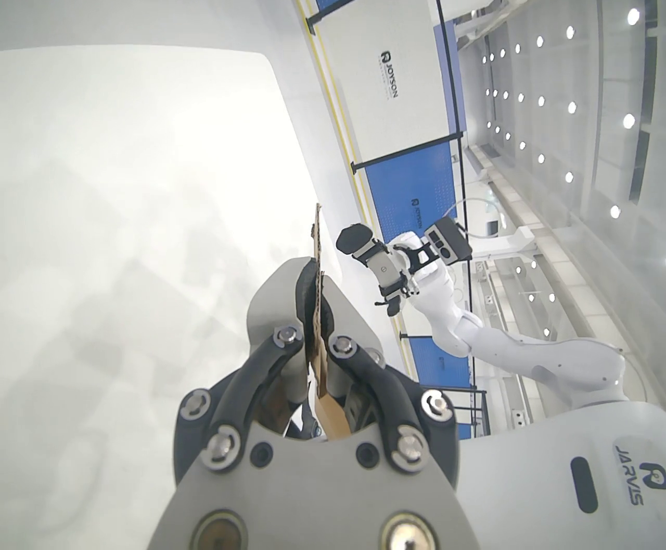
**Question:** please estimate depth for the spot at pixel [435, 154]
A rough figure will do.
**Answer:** ~105 in

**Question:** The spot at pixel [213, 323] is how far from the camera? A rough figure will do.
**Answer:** ~13 in

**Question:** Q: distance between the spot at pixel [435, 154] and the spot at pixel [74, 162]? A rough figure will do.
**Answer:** ~124 in

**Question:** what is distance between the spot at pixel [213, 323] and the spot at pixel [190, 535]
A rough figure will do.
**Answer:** ~12 in

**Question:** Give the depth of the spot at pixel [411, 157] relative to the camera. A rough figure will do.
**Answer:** ~109 in

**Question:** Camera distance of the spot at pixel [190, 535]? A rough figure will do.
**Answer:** ~2 in

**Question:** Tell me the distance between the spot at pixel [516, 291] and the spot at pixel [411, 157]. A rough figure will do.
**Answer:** ~179 in

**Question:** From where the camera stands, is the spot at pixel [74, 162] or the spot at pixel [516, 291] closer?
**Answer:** the spot at pixel [74, 162]

